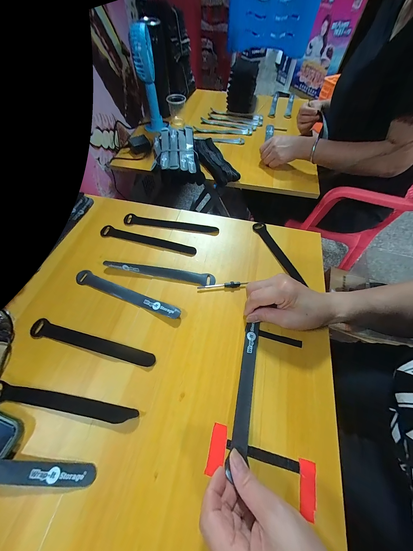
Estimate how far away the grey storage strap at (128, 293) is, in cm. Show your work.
Edges: (76, 275), (180, 314)
True span ≈ 18.3 cm
Span in the image = sqrt((180 - 76)^2 + (314 - 275)^2) = 111 px
Focal length ≈ 190 px
Depth = focal length * true span / span in the image = 190 * 18.3 / 111 = 31.3 cm
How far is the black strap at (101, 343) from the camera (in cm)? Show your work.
Edges: (31, 326), (156, 359)
True span ≈ 18.8 cm
Span in the image = sqrt((156 - 31)^2 + (359 - 326)^2) = 129 px
Depth = focal length * true span / span in the image = 190 * 18.8 / 129 = 27.7 cm
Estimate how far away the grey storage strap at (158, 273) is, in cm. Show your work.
Edges: (103, 265), (215, 281)
True span ≈ 19.7 cm
Span in the image = sqrt((215 - 103)^2 + (281 - 265)^2) = 113 px
Depth = focal length * true span / span in the image = 190 * 19.7 / 113 = 33.1 cm
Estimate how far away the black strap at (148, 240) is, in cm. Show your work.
Edges: (100, 230), (196, 251)
True span ≈ 19.1 cm
Span in the image = sqrt((196 - 100)^2 + (251 - 230)^2) = 98 px
Depth = focal length * true span / span in the image = 190 * 19.1 / 98 = 37.0 cm
